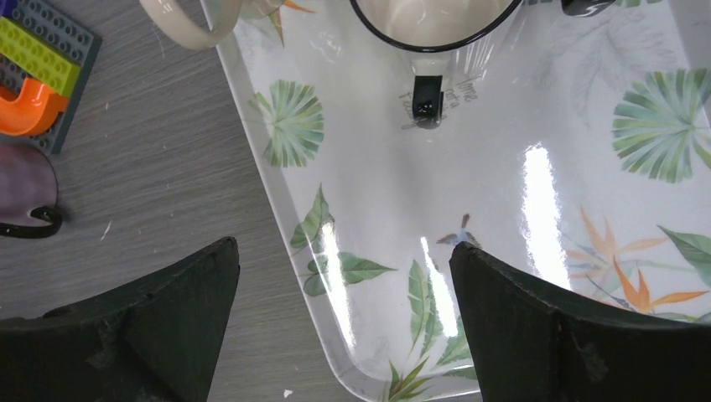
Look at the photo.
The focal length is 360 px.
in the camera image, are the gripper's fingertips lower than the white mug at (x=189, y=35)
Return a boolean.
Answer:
true
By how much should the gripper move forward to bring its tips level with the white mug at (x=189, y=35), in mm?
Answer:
108 mm
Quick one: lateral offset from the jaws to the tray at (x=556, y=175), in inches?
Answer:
5.7 in to the right
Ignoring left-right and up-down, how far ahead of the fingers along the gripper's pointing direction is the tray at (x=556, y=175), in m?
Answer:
0.091 m
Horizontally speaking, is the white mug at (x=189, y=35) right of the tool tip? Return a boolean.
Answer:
false
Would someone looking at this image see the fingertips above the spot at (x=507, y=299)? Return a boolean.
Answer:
true
